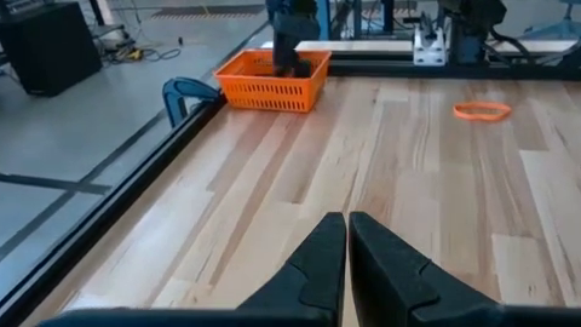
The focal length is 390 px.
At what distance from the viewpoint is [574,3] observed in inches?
97.37

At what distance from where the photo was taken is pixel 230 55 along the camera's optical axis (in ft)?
11.45

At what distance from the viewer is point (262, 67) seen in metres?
0.66

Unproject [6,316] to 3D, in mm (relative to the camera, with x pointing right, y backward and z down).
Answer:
(-218, -313, 118)

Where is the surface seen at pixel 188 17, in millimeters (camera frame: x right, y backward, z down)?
(-1217, -4748, -1744)

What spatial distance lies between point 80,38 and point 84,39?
1.59 inches

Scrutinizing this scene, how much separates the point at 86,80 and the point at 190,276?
138.59 inches

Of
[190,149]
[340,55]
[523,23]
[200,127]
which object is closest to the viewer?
[190,149]

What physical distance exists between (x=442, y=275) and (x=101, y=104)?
3180 millimetres

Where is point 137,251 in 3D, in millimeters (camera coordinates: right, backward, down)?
(-143, -375, 82)

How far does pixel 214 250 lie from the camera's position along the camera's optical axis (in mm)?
364

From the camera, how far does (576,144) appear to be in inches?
16.84

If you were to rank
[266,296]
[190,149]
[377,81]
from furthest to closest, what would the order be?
[377,81]
[190,149]
[266,296]

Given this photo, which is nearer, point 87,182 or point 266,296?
point 266,296

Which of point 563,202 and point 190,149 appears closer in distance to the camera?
point 563,202

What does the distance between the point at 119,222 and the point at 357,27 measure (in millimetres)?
2666

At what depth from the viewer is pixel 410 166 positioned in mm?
432

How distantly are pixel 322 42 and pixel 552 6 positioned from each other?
3.29m

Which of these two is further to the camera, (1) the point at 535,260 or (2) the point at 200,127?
(2) the point at 200,127

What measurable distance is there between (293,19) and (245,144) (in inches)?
6.63

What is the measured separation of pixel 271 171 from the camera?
18.01 inches

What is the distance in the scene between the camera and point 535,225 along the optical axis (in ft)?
1.11

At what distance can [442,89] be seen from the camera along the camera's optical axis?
58.2 cm
